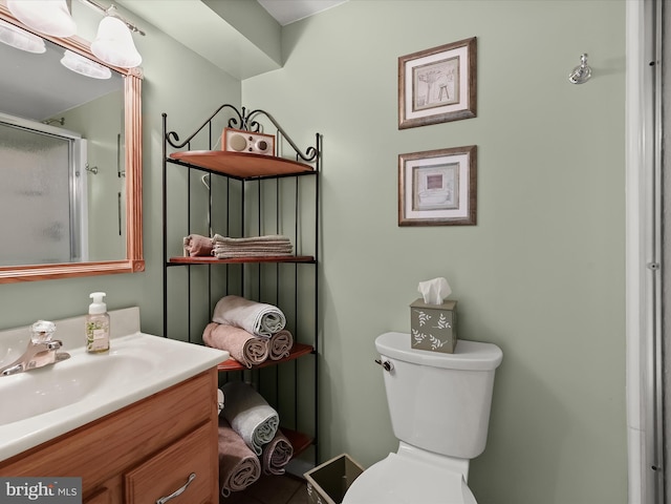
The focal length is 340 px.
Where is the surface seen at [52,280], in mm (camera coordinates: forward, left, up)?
(1113, 924, -94)

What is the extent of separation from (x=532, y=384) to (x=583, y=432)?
8.1 inches

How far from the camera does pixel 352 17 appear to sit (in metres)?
1.56

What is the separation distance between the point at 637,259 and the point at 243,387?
1.58 m

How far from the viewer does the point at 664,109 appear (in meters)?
0.99

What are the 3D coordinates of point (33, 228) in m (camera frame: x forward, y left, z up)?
(1.05, 0.93, 0.07)

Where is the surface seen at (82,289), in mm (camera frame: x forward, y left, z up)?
(1187, 882, -130)

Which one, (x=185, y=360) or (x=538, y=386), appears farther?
(x=538, y=386)

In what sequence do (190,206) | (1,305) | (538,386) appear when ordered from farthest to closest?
(190,206), (538,386), (1,305)

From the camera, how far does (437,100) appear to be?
1384mm

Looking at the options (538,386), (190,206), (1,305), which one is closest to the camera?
(1,305)

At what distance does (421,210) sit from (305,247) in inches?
23.9

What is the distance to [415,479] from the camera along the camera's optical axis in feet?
3.70

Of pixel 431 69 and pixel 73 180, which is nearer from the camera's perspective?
pixel 73 180

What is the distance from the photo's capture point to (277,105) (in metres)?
1.76

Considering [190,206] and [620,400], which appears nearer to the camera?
[620,400]

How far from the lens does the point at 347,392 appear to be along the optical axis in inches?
63.7

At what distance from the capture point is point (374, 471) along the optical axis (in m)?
1.17

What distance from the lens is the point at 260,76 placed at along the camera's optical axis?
1.81 metres

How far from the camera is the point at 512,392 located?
128cm

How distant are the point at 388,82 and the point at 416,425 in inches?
55.3

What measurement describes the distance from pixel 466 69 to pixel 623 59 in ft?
1.61

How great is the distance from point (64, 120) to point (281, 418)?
1.60m
